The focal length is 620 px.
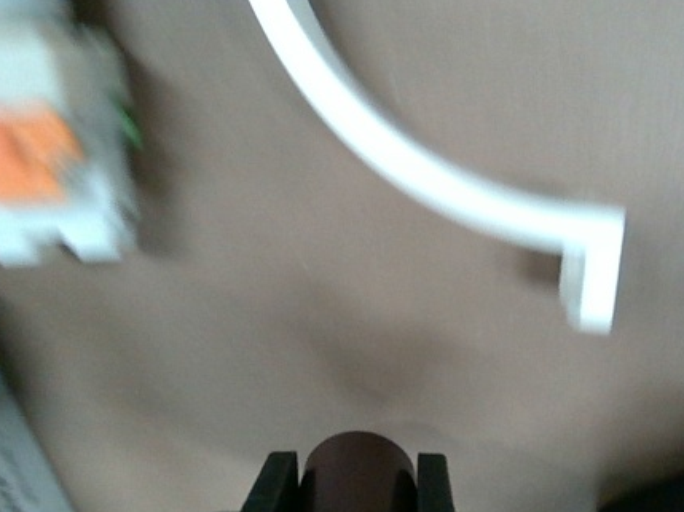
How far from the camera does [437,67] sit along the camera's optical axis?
0.138m

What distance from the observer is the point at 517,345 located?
155 millimetres

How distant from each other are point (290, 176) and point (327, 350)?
4.7cm

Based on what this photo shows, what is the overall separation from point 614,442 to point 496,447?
0.031 metres

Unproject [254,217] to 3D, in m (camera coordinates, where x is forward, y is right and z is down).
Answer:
(0.157, -0.022, -0.009)

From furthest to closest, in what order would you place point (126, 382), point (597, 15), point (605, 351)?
point (126, 382) → point (605, 351) → point (597, 15)

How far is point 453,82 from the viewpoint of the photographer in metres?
0.139

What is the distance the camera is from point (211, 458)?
0.595 feet

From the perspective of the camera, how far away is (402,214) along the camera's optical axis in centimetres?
15.0

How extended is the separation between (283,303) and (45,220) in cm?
5.8

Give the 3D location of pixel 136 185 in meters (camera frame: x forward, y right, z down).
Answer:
(0.160, -0.051, -0.017)

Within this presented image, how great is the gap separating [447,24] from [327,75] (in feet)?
0.105

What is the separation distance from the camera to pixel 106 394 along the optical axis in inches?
7.11

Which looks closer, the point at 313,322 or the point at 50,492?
the point at 313,322

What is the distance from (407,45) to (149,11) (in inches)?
2.35

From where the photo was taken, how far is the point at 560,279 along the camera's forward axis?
0.483ft

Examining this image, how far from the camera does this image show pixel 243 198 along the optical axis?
15.6cm

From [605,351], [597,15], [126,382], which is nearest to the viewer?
[597,15]

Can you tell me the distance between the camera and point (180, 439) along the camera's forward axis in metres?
0.181

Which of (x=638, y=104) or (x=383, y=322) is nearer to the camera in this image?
(x=638, y=104)

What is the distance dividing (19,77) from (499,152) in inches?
3.98

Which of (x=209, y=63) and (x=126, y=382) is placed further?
(x=126, y=382)

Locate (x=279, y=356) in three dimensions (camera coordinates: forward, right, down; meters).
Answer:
(0.168, -0.016, 0.027)
